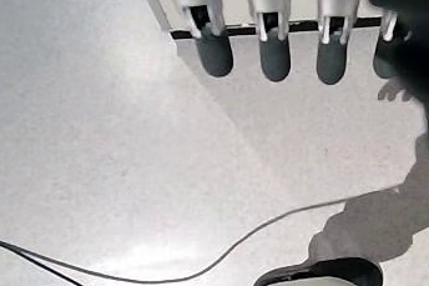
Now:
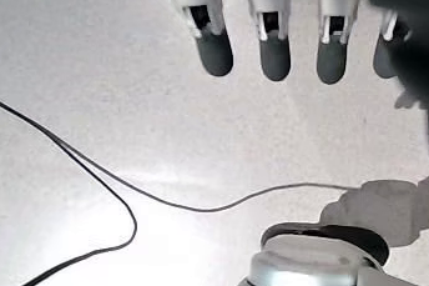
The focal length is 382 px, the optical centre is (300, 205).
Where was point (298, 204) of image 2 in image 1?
[281, 250]
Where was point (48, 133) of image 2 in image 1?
[9, 246]
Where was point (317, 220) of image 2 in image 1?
[305, 259]
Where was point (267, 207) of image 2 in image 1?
[251, 262]
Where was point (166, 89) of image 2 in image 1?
[121, 171]
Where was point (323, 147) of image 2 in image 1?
[292, 187]
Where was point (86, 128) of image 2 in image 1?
[48, 230]
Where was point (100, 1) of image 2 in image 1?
[36, 103]
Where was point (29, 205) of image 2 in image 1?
out of view
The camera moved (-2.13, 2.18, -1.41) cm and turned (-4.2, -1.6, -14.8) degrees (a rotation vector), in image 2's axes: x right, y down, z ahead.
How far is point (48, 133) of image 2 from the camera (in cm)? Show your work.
Same point in image 1: (9, 246)
Lens distortion: too large to triangulate
Depth by eye ≈ 63.7 cm
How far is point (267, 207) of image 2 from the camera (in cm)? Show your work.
Same point in image 1: (251, 262)
Lens distortion: small
Corrected for the turn = (251, 262) rotated by (4.2, 1.6, 14.8) degrees = (253, 221)
Shift in x = 253 - 267 = -14 px
Pixels from centre = 253 - 300 = -47 px
Depth = (focal length × move right - pixels from centre × move ahead) / shift = (382 × (-2.13) - (-47) × (-1.41)) / (-14) = (-813.66 - 66.27) / (-14) = -879.93 / (-14) = 62.9 cm
